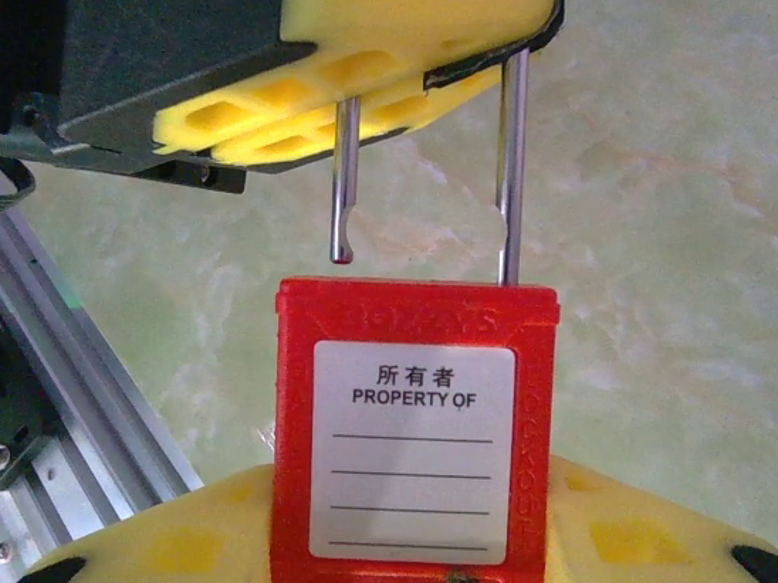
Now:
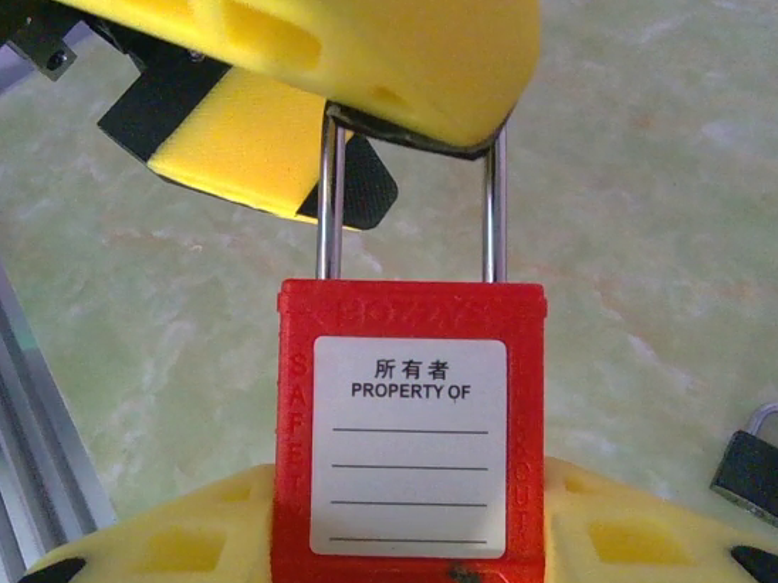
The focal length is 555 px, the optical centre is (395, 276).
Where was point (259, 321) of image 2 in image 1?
[311, 257]
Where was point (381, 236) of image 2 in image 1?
[440, 136]
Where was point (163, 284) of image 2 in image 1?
[198, 223]
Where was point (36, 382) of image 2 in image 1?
[91, 345]
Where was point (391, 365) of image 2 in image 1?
moved
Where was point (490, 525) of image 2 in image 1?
moved
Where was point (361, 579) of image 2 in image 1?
moved
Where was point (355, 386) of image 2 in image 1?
moved
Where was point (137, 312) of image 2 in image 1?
[176, 260]
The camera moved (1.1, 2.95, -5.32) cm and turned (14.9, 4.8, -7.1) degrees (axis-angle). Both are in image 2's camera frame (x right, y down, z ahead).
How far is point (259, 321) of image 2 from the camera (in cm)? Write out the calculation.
Match in image 1: (311, 257)
Lens distortion: small
With the camera's turn undone = (311, 257) rotated by (-14.9, -4.8, 7.1) degrees = (254, 390)
Disparity in y = 390 − 321 = 69 px
Pixels from centre = 390 − 276 = 114 px
Depth = (focal length × move down − pixels from centre × move ahead) ÷ disparity = (555 × 2.95 − 114 × (-5.32)) ÷ 69 = (1637.25 − (-606.48)) ÷ 69 = 2243.73 ÷ 69 = 32.5 cm
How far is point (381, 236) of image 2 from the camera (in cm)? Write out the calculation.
Match in image 1: (440, 136)
Lens distortion: small
With the camera's turn undone = (440, 136) rotated by (-14.9, -4.8, 7.1) degrees = (400, 287)
Disparity in y = 287 − 236 = 51 px
Pixels from centre = 287 − 276 = 11 px
Depth = (focal length × move down − pixels from centre × move ahead) ÷ disparity = (555 × 2.95 − 11 × (-5.32)) ÷ 51 = (1637.25 − (-58.52)) ÷ 51 = 1695.77 ÷ 51 = 33.3 cm
